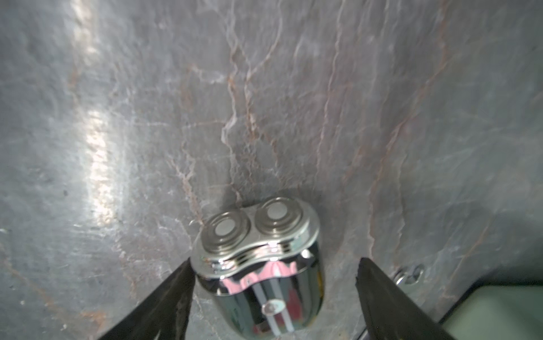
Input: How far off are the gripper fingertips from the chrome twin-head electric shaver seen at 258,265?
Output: 0.026 m
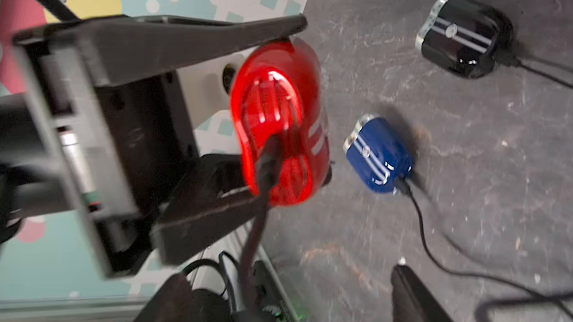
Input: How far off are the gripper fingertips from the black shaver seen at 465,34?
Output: 0.244 m
